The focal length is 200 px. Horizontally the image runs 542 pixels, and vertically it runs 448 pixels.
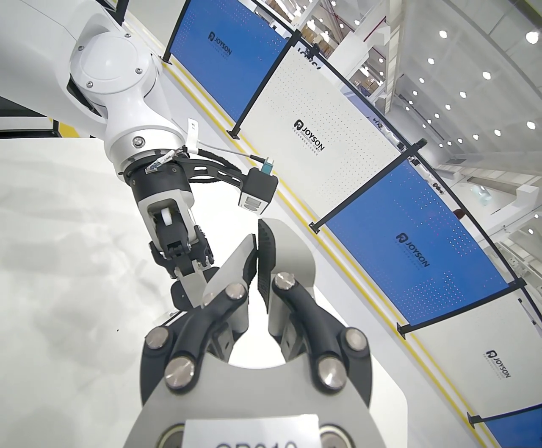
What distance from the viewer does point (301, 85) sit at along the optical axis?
163.6 centimetres

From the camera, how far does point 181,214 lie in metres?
0.211

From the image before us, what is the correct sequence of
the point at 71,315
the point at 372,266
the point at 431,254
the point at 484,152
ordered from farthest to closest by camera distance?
the point at 484,152
the point at 372,266
the point at 431,254
the point at 71,315

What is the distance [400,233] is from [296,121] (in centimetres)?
127.2

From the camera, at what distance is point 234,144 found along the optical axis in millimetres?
1966

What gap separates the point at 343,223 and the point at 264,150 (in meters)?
0.986

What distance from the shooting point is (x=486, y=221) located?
5.290m

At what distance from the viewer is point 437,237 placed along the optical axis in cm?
157.5

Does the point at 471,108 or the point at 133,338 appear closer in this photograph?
the point at 133,338

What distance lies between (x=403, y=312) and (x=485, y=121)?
6.306m

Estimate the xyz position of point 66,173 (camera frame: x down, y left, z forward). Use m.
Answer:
(-0.083, 0.331, 0.324)

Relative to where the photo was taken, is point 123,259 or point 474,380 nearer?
point 123,259

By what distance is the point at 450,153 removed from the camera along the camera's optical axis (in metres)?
6.616

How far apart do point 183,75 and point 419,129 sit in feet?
25.208

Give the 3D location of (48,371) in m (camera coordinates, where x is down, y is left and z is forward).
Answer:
(0.153, 0.229, 0.195)

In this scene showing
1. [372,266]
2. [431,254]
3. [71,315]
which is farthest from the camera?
[372,266]

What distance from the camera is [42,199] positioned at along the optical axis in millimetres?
279

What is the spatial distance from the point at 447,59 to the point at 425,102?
6.869ft

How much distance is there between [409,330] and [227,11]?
135.03 inches

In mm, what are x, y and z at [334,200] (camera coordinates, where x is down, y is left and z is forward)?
(-189, -583, 1799)

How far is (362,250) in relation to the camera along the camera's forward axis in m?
1.855

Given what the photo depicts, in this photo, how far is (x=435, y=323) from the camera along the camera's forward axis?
197.3cm

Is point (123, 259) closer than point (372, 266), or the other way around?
point (123, 259)
